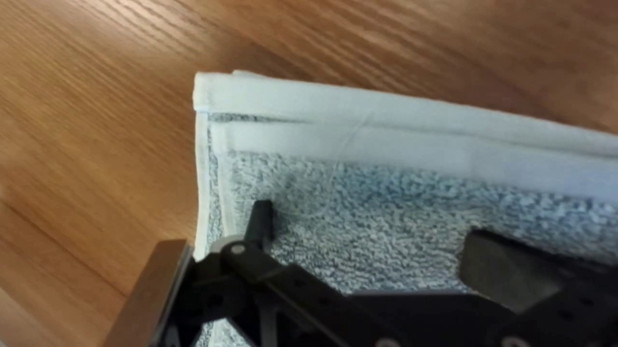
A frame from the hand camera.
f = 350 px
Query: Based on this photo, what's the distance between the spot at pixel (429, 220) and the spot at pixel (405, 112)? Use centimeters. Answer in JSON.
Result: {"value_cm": 4.5}
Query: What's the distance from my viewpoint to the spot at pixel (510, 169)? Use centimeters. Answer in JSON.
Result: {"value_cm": 13.0}
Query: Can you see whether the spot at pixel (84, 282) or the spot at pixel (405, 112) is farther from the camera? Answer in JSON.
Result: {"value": "spot at pixel (84, 282)"}
